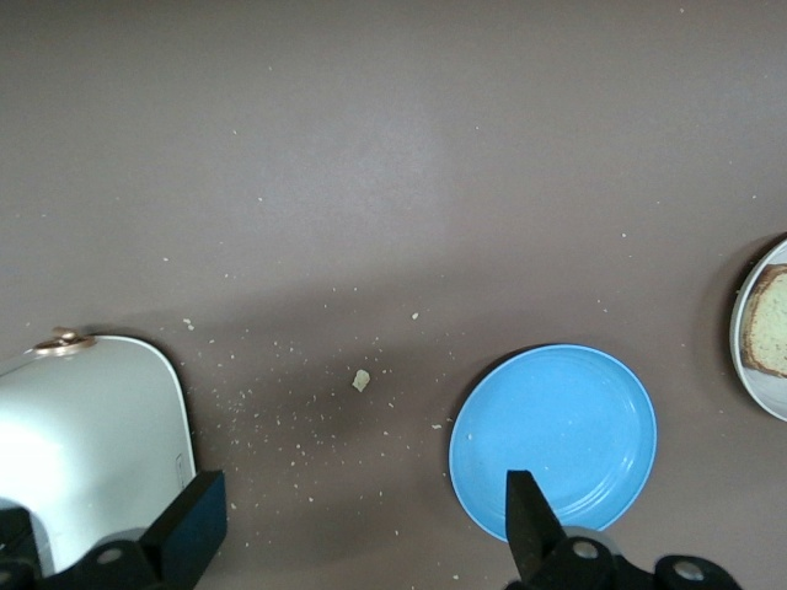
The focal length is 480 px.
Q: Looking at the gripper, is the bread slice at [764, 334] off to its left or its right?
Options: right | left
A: right
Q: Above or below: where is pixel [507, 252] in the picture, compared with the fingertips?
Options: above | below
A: above
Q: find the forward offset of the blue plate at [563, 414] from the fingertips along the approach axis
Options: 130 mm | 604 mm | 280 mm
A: 280 mm
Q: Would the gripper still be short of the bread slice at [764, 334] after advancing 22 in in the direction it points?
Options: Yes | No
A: No
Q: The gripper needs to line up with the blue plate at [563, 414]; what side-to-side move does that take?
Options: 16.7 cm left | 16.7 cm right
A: 16.7 cm right
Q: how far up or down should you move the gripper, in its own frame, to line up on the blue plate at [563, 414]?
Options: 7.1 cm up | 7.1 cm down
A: 7.1 cm down
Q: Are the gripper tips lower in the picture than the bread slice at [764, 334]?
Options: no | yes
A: yes
